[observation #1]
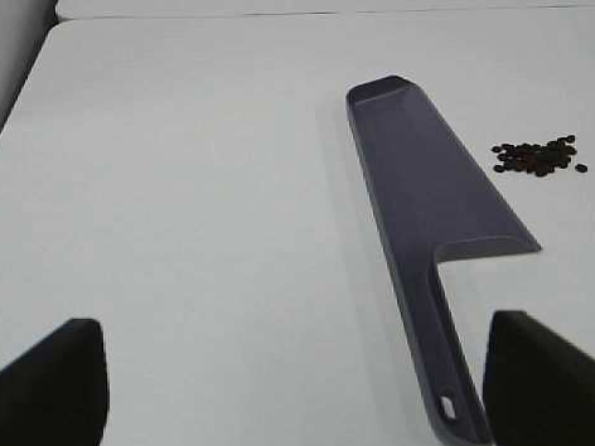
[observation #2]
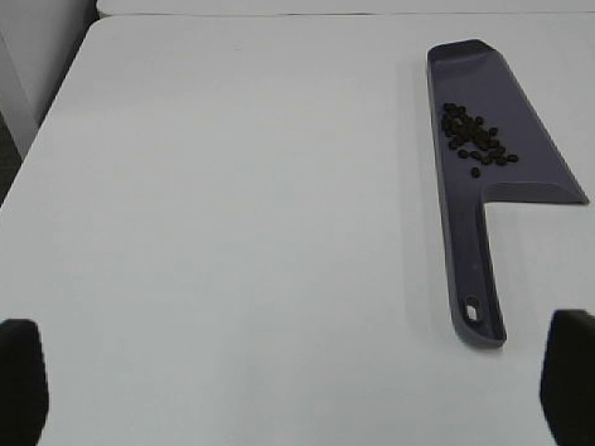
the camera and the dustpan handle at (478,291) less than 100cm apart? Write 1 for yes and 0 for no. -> 1
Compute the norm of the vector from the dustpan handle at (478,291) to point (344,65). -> 26.9cm
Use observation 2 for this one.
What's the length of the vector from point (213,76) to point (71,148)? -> 14.7cm
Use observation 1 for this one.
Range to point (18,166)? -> 50.7cm
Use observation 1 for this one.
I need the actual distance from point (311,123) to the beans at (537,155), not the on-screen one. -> 18.7cm
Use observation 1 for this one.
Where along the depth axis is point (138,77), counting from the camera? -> 57.9cm
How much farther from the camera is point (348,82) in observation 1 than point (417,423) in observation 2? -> 20.1cm
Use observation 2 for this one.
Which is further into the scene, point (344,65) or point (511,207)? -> point (344,65)
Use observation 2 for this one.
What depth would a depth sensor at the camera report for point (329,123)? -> 53.6cm
